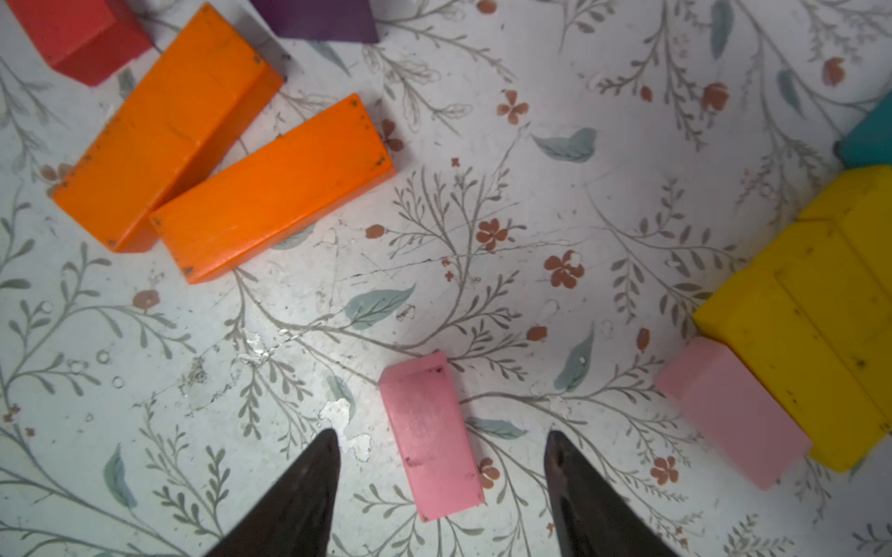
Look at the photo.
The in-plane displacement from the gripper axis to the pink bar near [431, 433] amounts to 0.5 cm to the left and 2.4 cm down.
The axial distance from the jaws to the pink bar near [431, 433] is 2.4 cm.
